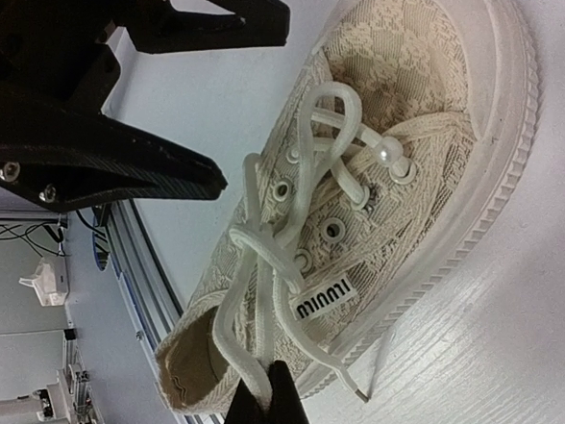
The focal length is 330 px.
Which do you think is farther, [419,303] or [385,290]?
[419,303]

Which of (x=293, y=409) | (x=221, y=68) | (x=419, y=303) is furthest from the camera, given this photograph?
(x=221, y=68)

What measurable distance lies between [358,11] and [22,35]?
0.388ft

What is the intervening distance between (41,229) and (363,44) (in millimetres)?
796

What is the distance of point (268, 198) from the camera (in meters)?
0.131

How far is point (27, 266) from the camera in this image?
1.312 meters

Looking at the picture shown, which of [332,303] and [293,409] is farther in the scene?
[332,303]

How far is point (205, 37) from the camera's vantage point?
0.365 ft

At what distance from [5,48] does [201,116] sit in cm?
21.1

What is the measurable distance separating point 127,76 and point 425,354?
50.0 cm

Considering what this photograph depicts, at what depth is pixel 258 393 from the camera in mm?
74

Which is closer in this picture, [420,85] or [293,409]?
[293,409]

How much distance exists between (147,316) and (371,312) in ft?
0.935

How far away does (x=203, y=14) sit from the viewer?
11.2cm

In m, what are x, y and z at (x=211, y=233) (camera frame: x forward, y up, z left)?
(0.259, -0.017, 0.056)

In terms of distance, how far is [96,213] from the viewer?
0.433m

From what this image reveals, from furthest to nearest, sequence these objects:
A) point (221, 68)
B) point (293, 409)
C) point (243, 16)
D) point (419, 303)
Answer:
point (221, 68)
point (419, 303)
point (243, 16)
point (293, 409)

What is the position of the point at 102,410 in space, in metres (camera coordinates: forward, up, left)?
(0.532, -0.414, 0.368)

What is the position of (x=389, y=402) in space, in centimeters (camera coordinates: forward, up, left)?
(14.9, -10.0, -5.7)

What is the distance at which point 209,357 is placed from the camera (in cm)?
18.0

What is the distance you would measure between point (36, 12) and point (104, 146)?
2.41 inches

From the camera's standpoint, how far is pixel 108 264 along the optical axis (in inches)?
16.67

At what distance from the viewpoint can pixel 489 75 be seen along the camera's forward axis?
81 mm
